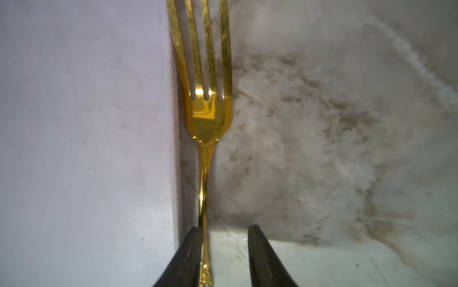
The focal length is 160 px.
### How far does the camera sit from the gold fork?
Around 84 mm.

### How far left or right should I steer the arm to line up with the gold fork?
Roughly 10 mm left.

### Is the gold fork higher or lower than the gripper's aim point in the wrist camera, and by what distance?
Move 63 mm up.

